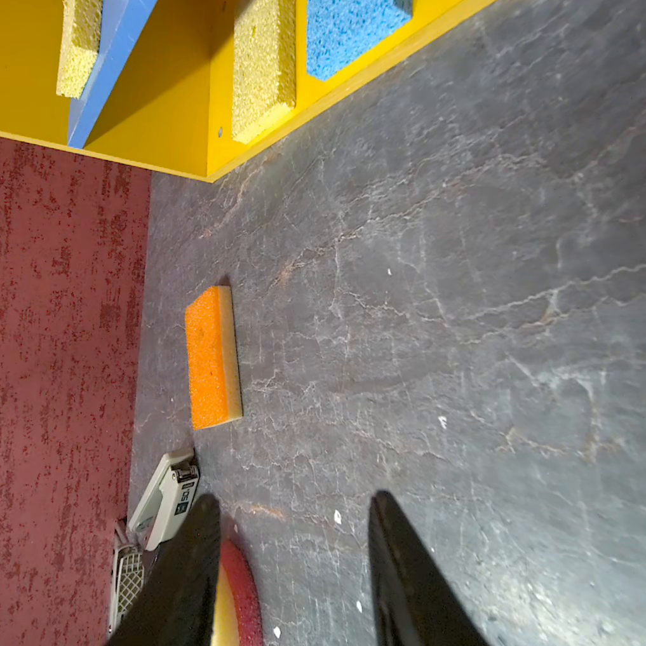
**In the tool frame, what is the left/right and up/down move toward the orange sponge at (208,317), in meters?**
Left: 0.077 m and down: 0.126 m

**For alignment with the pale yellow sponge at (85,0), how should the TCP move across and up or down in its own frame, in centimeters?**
Left: 12.7 cm and up: 11.3 cm

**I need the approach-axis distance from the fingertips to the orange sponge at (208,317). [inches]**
Approx. 11.2 in

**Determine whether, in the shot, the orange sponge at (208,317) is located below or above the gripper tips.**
Above

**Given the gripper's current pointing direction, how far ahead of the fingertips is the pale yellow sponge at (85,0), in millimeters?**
Approx. 246 mm

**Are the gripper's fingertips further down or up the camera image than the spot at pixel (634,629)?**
Up

